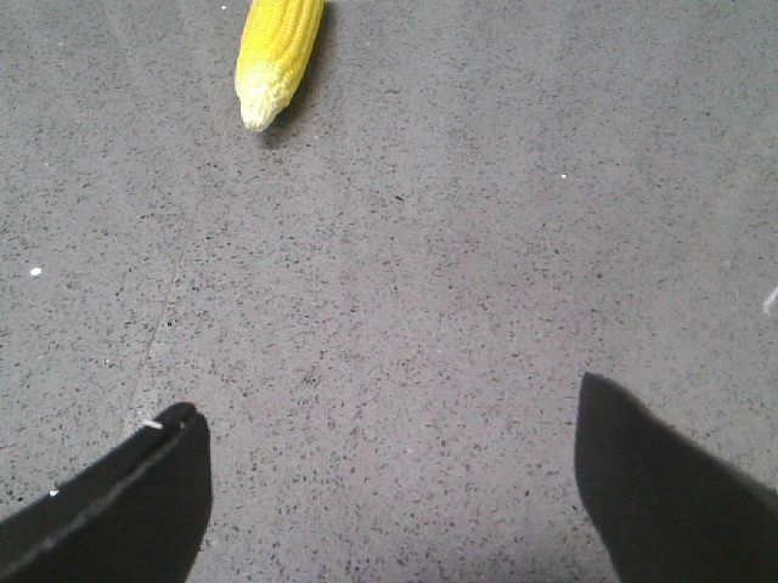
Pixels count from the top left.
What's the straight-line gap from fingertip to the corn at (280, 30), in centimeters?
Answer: 37 cm
